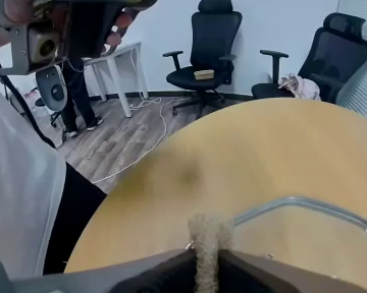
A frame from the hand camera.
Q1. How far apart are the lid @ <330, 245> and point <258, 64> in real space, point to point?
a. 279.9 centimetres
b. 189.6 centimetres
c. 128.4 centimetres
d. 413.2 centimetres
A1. b. 189.6 centimetres

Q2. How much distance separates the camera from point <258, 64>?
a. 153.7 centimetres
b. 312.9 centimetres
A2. a. 153.7 centimetres

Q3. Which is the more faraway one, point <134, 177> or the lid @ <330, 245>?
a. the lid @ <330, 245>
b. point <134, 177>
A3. b. point <134, 177>

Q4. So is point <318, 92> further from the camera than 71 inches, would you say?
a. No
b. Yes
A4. a. No

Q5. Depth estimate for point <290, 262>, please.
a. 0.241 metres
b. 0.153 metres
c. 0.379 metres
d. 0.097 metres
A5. d. 0.097 metres

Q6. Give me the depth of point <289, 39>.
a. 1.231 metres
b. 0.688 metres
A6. a. 1.231 metres

